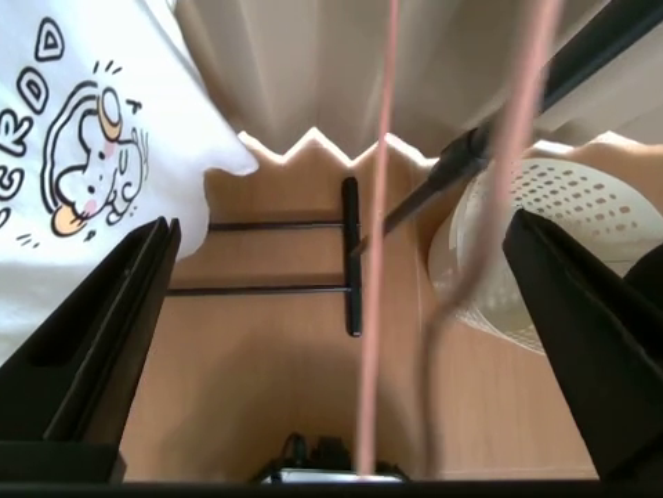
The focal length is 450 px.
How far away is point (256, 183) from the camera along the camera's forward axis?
1.188m

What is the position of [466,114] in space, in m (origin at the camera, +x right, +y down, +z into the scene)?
(0.287, -0.289, 0.984)

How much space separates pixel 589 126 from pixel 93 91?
43.05 inches

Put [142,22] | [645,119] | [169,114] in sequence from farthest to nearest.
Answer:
[645,119], [169,114], [142,22]

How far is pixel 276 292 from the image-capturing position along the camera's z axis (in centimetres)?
114.3

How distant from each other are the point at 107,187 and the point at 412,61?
0.572 m

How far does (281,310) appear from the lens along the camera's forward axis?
45.00 inches

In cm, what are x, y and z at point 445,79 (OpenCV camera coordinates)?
(21.4, -31.9, 86.4)

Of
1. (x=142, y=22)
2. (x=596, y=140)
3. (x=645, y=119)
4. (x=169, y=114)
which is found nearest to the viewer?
(x=142, y=22)

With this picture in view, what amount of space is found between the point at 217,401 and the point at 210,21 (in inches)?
33.80

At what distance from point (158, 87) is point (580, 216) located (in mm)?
941

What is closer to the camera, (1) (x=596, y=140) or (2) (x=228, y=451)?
(2) (x=228, y=451)

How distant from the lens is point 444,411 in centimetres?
113.4

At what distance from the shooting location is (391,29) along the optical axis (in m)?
0.619

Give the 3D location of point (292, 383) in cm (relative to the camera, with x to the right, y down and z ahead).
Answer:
(-9.8, 33.2, 111.8)

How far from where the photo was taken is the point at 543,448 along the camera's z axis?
114.0 cm

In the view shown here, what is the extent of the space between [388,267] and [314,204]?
0.833 ft

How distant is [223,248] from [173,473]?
1.838 ft

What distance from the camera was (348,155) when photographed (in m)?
1.182

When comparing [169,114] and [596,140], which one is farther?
[596,140]

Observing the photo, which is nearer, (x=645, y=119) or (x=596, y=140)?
(x=645, y=119)

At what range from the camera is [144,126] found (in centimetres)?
53.1

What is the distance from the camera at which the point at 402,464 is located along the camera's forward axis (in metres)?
1.108
